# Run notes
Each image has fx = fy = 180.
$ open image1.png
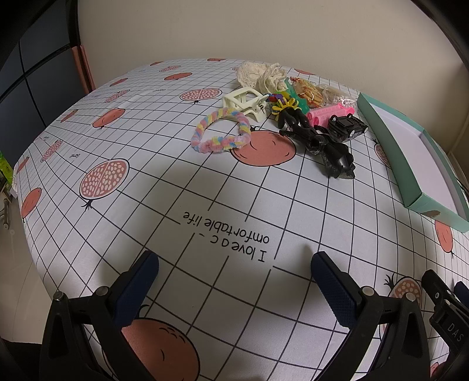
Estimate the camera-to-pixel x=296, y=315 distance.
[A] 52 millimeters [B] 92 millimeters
B
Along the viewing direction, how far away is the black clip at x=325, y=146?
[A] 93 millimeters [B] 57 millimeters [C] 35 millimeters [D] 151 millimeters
D
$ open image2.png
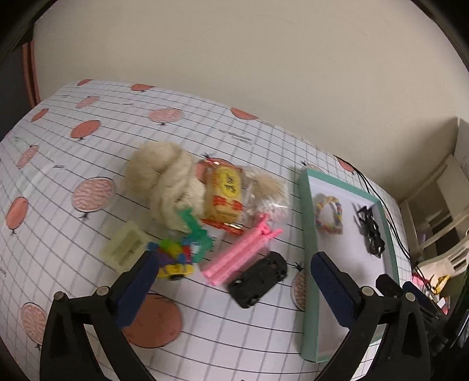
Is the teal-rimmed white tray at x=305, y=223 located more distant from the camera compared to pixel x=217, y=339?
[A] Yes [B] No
A
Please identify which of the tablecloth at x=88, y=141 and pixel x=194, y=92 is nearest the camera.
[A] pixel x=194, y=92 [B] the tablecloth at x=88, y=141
B
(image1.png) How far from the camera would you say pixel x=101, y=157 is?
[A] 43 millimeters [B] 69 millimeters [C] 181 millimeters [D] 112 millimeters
C
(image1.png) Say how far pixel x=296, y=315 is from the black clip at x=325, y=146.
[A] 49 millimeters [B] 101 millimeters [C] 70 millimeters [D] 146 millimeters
D
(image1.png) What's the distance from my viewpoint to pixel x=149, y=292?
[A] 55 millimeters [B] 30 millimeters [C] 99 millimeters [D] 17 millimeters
C
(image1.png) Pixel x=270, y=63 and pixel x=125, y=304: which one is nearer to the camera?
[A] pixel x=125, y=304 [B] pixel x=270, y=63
A
